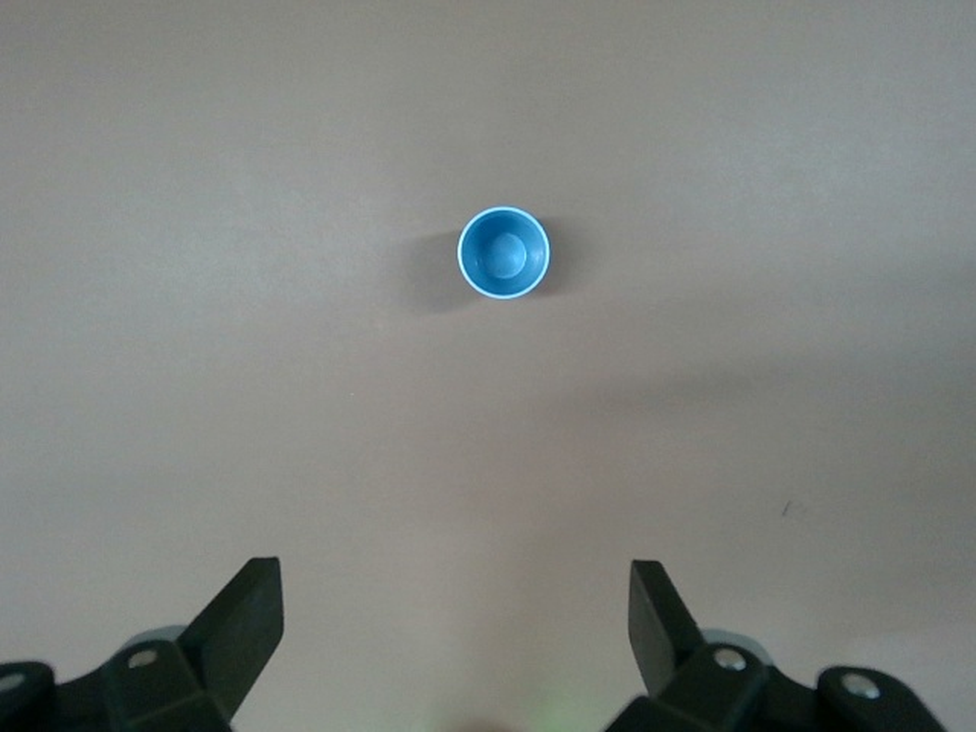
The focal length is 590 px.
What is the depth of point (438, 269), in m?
0.61
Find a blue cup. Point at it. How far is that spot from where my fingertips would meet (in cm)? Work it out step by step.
Where the fingertips would meet: at (455, 596), depth ≈ 16.4 cm
Blue cup: at (504, 247), depth ≈ 58.0 cm
Ahead = object depth - fingertip depth = 58.0 - 16.4 = 41.6 cm
Right of the fingertips ≈ 2.1 cm
Down from the fingertips ≈ -18.5 cm
Distance = sqrt(ahead^2 + right^2 + down^2) = sqrt(41.6^2 + 2.1^2 + (-18.5)^2) = 45.6 cm
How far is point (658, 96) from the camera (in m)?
0.58
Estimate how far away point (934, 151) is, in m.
0.59
